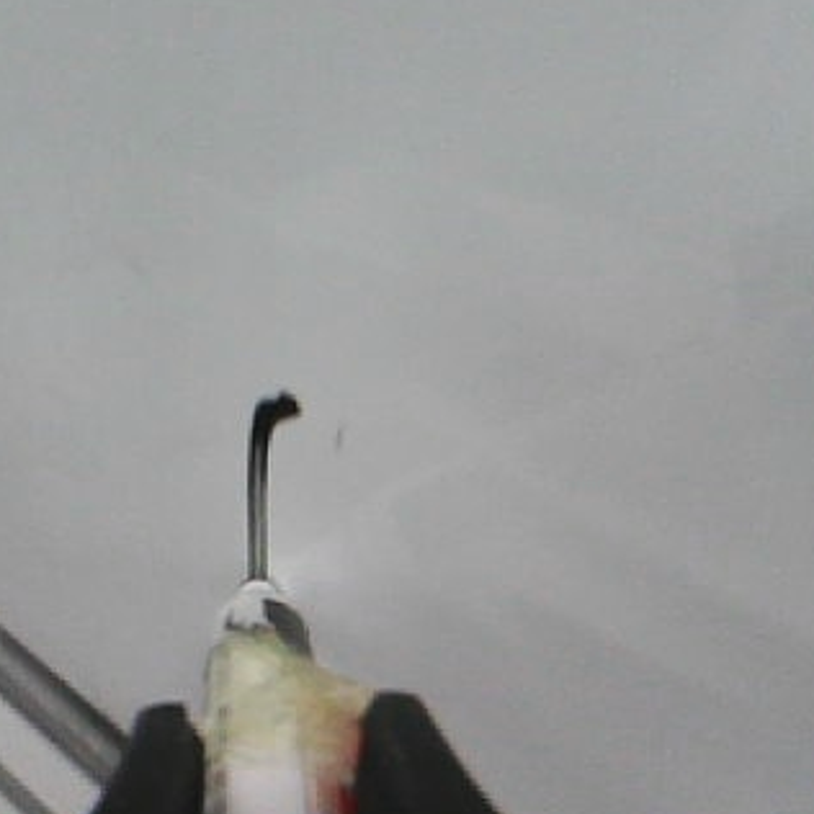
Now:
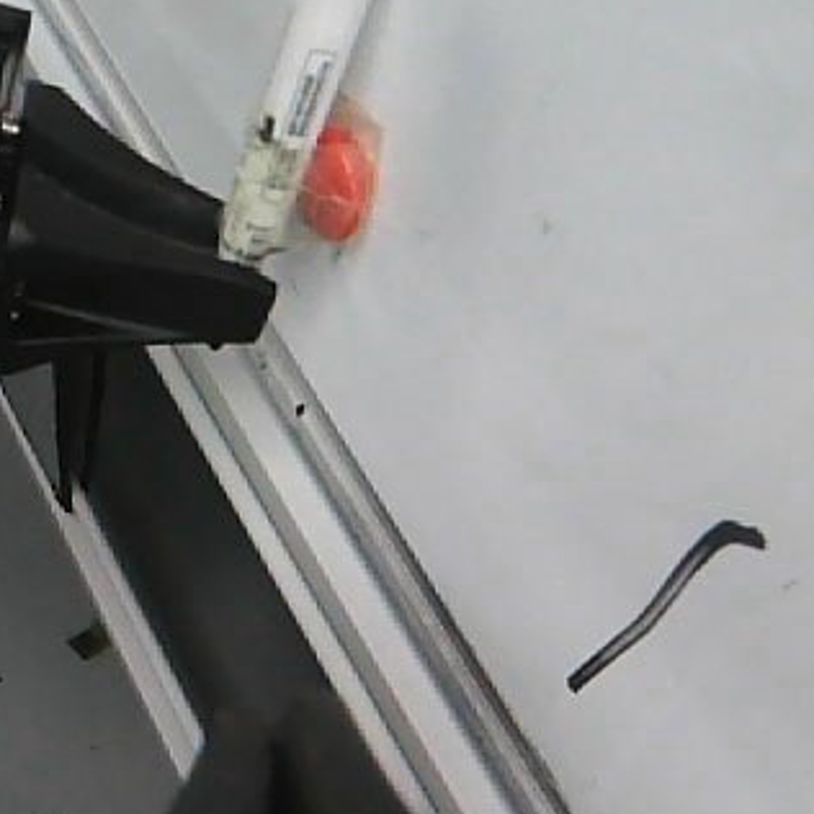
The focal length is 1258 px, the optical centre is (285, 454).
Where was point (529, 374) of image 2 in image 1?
[42, 365]
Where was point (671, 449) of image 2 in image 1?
[181, 353]
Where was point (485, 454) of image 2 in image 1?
[53, 496]
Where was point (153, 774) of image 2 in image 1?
out of view
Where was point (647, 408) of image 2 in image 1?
[143, 320]
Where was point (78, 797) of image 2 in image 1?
out of view
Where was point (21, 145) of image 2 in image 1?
out of view
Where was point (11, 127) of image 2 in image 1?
out of view
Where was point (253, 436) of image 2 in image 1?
out of view
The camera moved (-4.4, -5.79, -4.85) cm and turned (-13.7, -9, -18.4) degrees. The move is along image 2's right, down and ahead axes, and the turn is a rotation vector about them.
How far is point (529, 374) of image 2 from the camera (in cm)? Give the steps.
In image 1: (42, 365)
Lens distortion: small
Corrected for the turn = (42, 365) rotated by (13.7, 9, 18.4) degrees = (324, 16)
Disparity in y = 16 − 374 = -358 px
Pixels from centre = 16 − 454 = -438 px
Depth = (focal length × move down − pixels from centre × move ahead) / disparity = (1258 × (-5.79) − (-438) × (-4.85)) / (-358) = (-7283.82 − 2124.3) / (-358) = -9408.12 / (-358) = 26.3 cm
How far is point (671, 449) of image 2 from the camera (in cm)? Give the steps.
In image 1: (181, 353)
Lens distortion: small
Corrected for the turn = (181, 353) rotated by (13.7, 9, 18.4) degrees = (466, 45)
Disparity in y = 45 − 449 = -404 px
Pixels from centre = 45 − 454 = -409 px
Depth = (focal length × move down − pixels from centre × move ahead) / disparity = (1258 × (-5.79) − (-409) × (-4.85)) / (-404) = (-7283.82 − 1983.65) / (-404) = -9267.47 / (-404) = 22.9 cm
